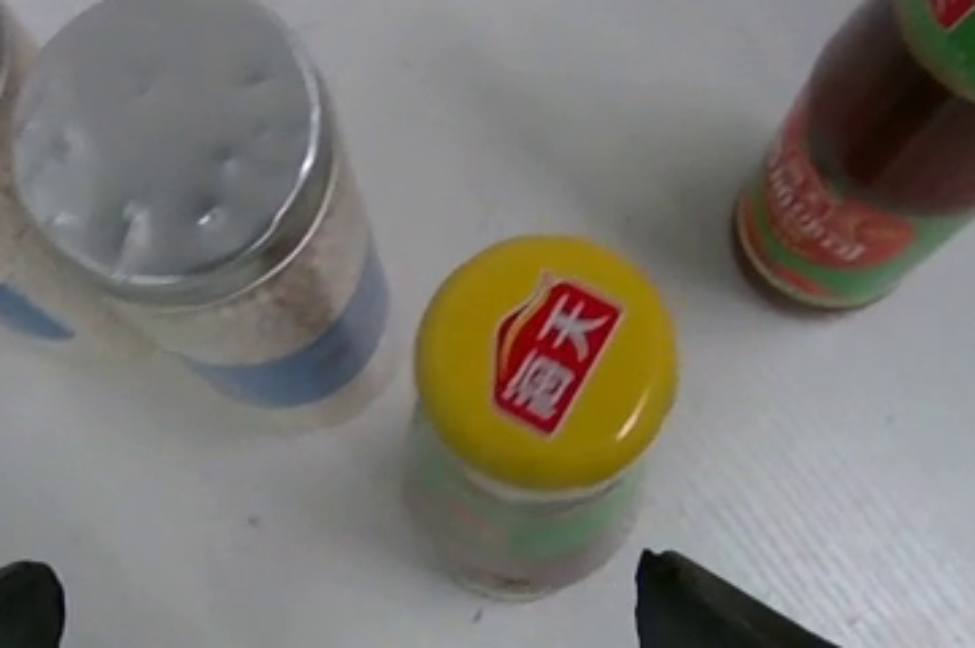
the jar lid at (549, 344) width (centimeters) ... 3
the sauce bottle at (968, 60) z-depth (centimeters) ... 19
